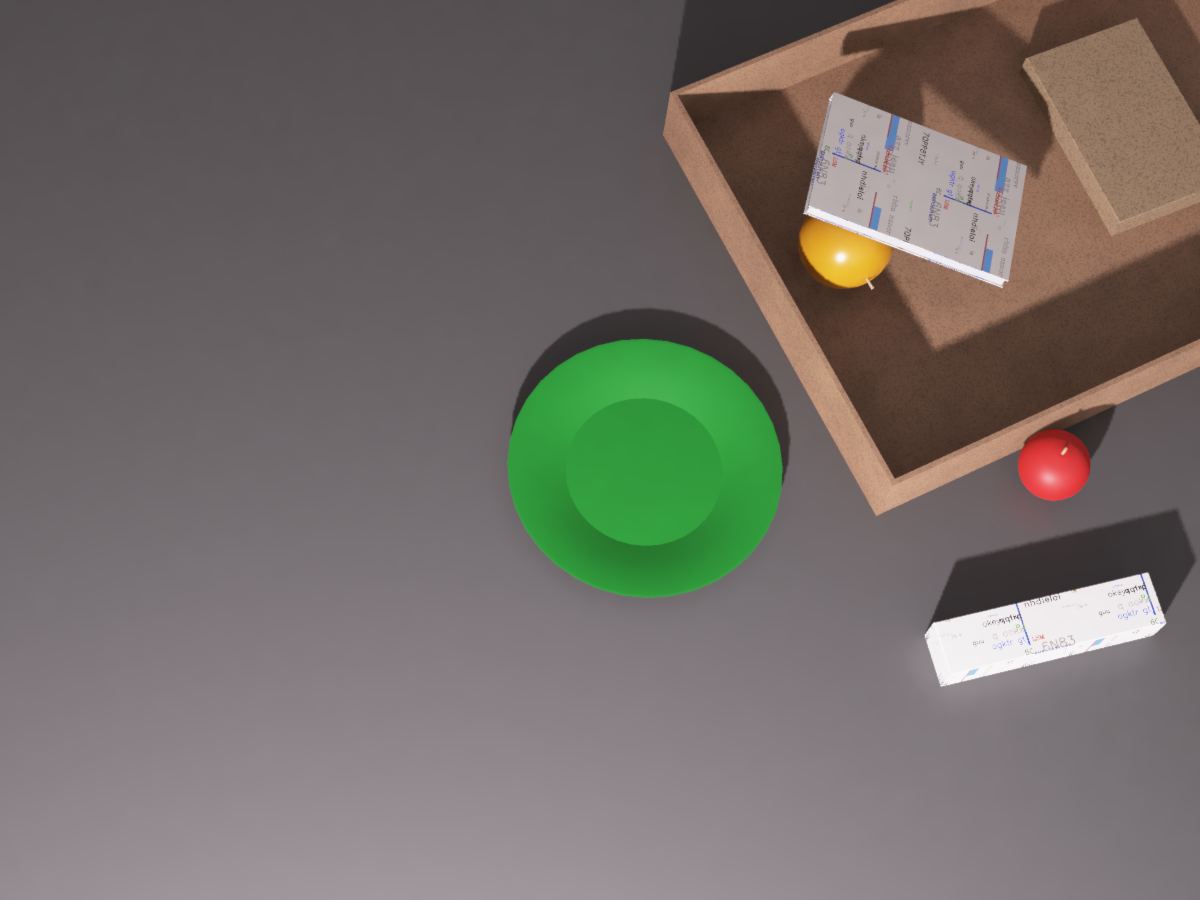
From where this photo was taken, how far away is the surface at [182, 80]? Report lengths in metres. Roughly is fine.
1.9 m
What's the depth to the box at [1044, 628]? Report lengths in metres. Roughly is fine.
1.7 m
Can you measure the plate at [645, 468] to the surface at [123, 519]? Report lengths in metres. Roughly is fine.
0.4 m
